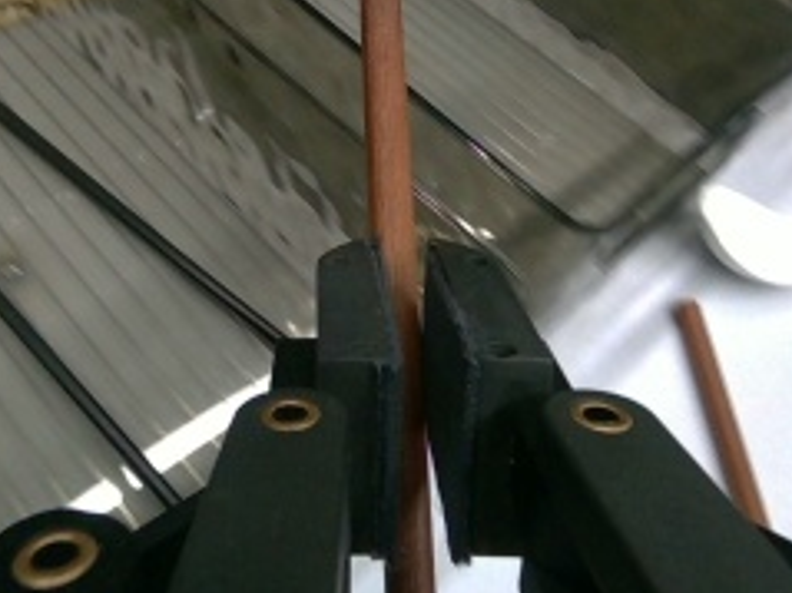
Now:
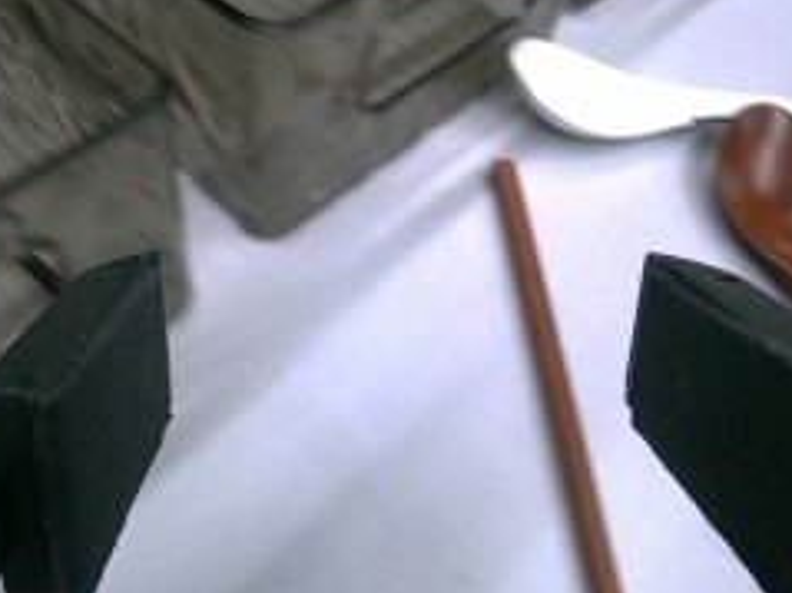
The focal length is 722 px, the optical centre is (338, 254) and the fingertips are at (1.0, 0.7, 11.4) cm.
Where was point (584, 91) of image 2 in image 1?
[756, 236]
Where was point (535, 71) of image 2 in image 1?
[721, 222]
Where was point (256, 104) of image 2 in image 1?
[541, 272]
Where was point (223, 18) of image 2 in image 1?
[546, 214]
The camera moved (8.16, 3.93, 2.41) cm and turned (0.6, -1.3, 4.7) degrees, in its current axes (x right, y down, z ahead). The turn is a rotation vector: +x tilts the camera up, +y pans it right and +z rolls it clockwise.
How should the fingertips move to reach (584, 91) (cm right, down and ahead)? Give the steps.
Match in image 1: (756, 236)
Lens distortion: small
Without the rotation = (756, 236) rotated by (-0.6, 1.3, -4.7) degrees = (775, 208)
Disparity in x = 775 - 584 = 191 px
Pixels from centre = 775 - 338 = 437 px
Depth = (focal length * move right - pixels from centre * move ahead) / disparity = (722 * 8.16 - 437 * 2.41) / 191 = (5891.52 - 1053.17) / 191 = 4838.35 / 191 = 25.3 cm
Right of the camera = (x - centre x) * depth / focal length = (584 - 338) * 25.3 / 722 = 8.6 cm
Down from the camera = (y - centre y) * depth / focal length = (91 - 254) * 25.3 / 722 = -5.7 cm
Offset = (right, down, depth) - fingertips = (8.6, -5.7, 25.3) - (1.0, 0.7, 11.4) = (7.6, -6.4, 13.9) cm
Would the fingertips close on that exact spot? no
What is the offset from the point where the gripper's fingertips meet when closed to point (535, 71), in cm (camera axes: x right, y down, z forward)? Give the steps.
Match in image 1: (721, 222)
Lens distortion: small
Without the rotation = (721, 222) rotated by (-0.6, 1.3, -4.7) degrees = (738, 197)
Disparity in x = 738 - 535 = 203 px
Pixels from centre = 738 - 338 = 400 px
Depth = (focal length * move right - pixels from centre * move ahead) / disparity = (722 * 8.16 - 400 * 2.41) / 203 = (5891.52 - 964) / 203 = 4927.52 / 203 = 24.3 cm
Right of the camera = (x - centre x) * depth / focal length = (535 - 338) * 24.3 / 722 = 6.6 cm
Down from the camera = (y - centre y) * depth / focal length = (71 - 254) * 24.3 / 722 = -6.2 cm
Offset = (right, down, depth) - fingertips = (6.6, -6.2, 24.3) - (1.0, 0.7, 11.4) = (5.6, -6.9, 12.9) cm
Would the fingertips close on that exact spot? no
